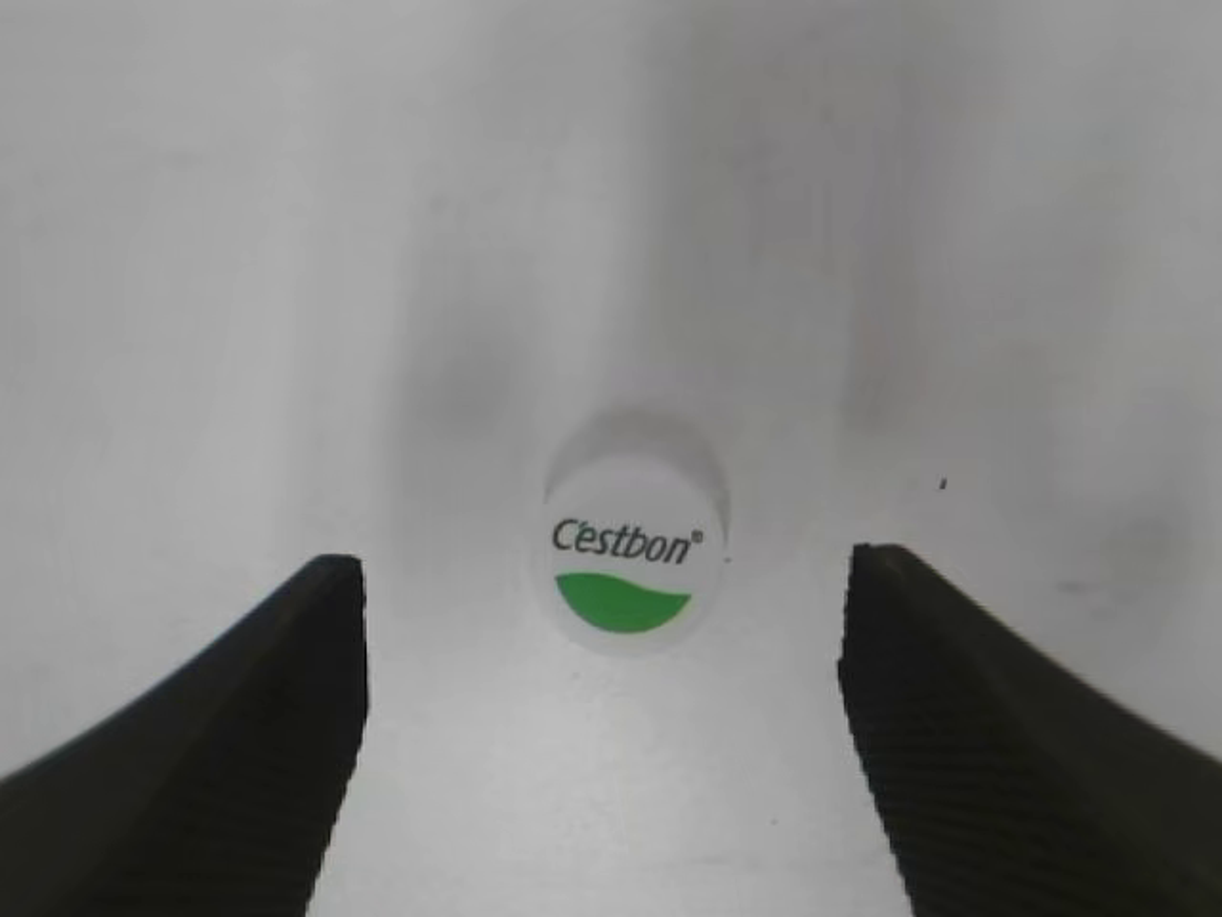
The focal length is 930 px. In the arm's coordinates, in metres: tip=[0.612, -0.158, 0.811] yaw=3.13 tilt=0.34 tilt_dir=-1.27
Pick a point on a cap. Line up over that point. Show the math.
Cap: pixel (634, 554)
Spot straight below the gripper: (614, 591)
Offset right in the image: about 0.003 m
Offset up in the image: about 0.006 m
Image right, in the arm's axes = (cos(yaw), sin(yaw)) = (cos(3.13), sin(3.13)) = (-1.000, 0.012)
Image up, in the arm's axes = (-sin(yaw), cos(yaw)) = (-0.012, -1.000)
Move = offset right * image right + offset up * image up = 0.003 * (-1.000, 0.012) + 0.006 * (-0.012, -1.000) = (-0.003, -0.006) m
Target = tip + move = (0.612, -0.158) + (-0.003, -0.006) = (0.609, -0.164) m
Distance to move = sqrt((-0.003)^2 + (-0.006)^2) = 0.007 m
Lined up already (within 0.02 m)? 0.007 < 0.02, so yes
